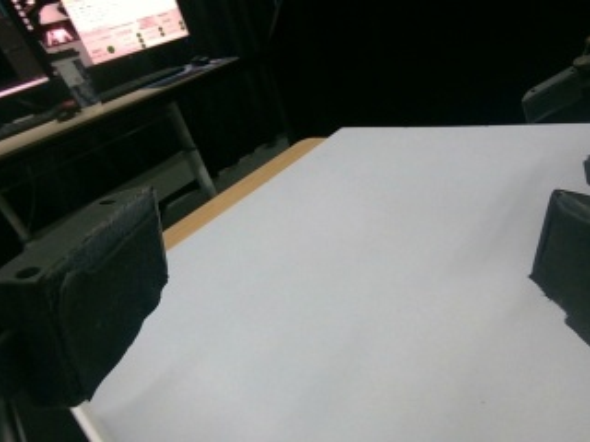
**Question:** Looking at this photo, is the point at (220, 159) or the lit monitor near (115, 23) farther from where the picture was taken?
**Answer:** The point at (220, 159)

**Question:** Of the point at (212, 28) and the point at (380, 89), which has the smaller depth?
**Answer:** The point at (380, 89)

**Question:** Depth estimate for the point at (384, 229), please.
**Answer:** 0.41 m

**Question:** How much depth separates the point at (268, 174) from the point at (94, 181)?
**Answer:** 1.28 m

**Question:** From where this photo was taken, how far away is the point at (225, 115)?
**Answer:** 2.48 m

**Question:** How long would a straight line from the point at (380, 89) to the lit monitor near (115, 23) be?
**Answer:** 1.06 m

